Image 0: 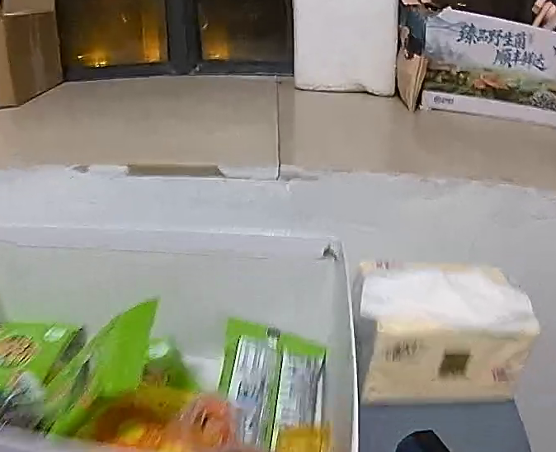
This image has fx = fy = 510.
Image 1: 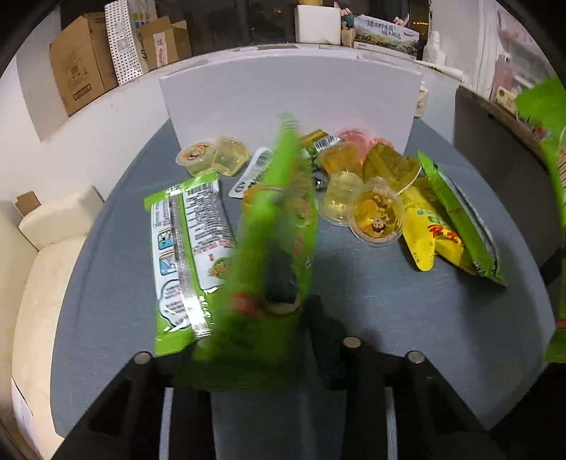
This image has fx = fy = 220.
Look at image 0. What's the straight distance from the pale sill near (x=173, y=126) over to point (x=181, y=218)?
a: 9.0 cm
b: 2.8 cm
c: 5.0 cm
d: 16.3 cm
d
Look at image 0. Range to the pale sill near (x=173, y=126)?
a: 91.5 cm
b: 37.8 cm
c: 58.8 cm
c
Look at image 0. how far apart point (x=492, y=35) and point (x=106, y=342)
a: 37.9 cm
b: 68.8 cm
b
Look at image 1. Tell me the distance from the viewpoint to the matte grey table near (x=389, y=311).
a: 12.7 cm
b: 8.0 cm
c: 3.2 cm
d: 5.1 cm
a
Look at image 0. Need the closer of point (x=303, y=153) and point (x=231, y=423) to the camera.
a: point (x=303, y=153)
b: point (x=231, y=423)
b
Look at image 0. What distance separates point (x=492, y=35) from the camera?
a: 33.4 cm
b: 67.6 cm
b
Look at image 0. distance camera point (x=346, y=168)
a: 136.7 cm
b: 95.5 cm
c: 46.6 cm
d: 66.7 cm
c
